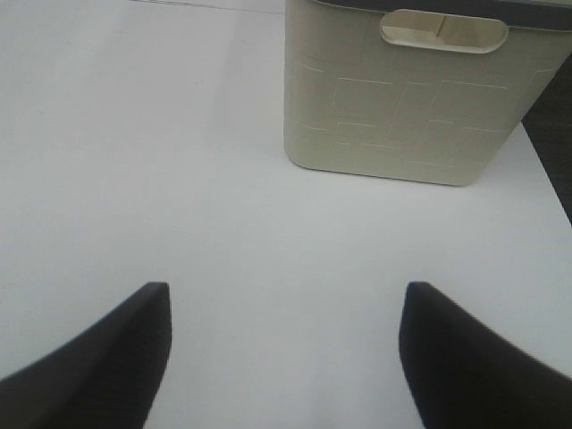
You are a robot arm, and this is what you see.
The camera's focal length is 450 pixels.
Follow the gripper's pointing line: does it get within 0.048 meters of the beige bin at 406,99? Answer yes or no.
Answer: no
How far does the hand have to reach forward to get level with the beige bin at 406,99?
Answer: 0.277 meters
